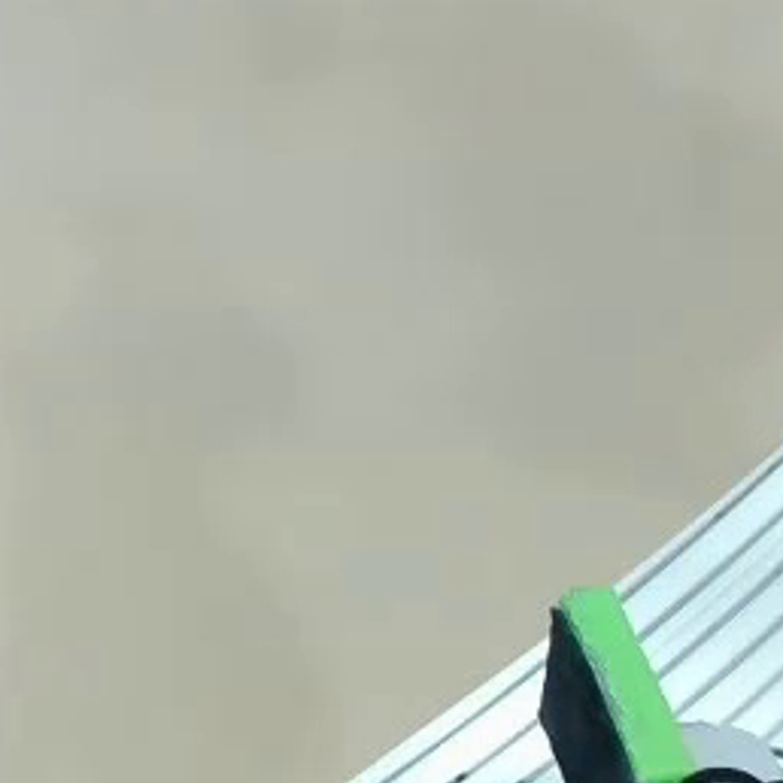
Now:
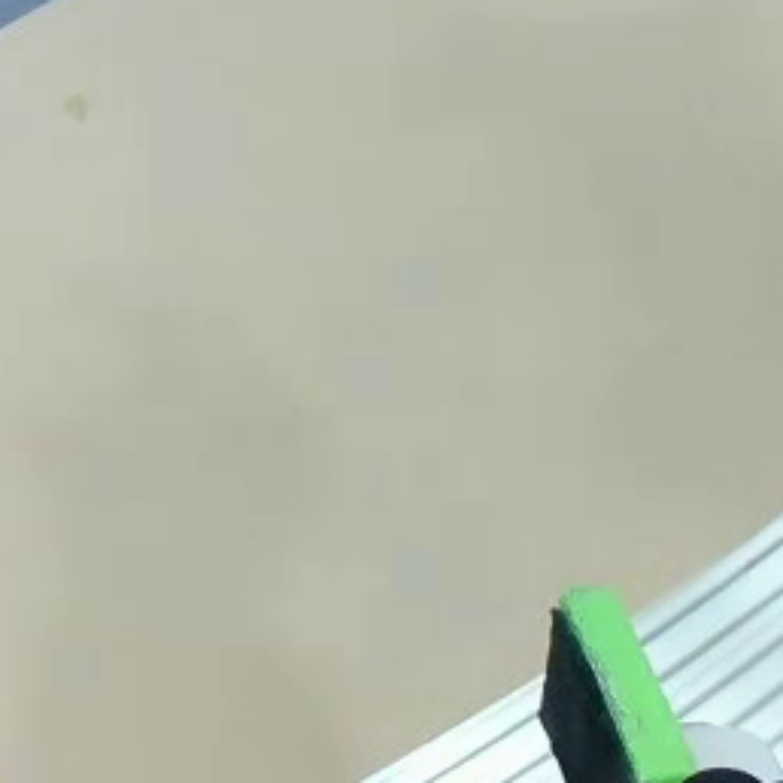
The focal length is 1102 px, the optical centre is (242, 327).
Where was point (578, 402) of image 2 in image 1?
[524, 377]
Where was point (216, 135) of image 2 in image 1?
[120, 125]
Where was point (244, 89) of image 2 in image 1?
[144, 72]
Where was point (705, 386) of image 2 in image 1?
[657, 348]
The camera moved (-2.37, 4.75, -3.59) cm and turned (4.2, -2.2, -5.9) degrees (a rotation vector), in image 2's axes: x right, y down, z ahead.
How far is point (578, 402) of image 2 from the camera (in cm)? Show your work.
Same point in image 1: (524, 377)
Lens distortion: too large to triangulate
Estimated depth ~ 66.1 cm
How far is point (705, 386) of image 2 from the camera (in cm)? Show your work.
Same point in image 1: (657, 348)
Lens distortion: too large to triangulate
Estimated depth ~ 65.1 cm
